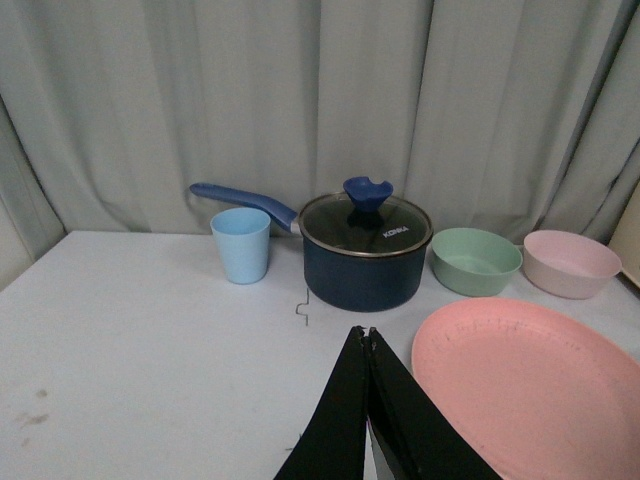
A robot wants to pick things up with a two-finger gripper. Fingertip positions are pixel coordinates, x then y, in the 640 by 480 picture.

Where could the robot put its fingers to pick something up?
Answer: [[497, 270], [526, 276]]

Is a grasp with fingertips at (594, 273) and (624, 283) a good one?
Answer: Yes

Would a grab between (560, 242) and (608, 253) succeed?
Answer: No

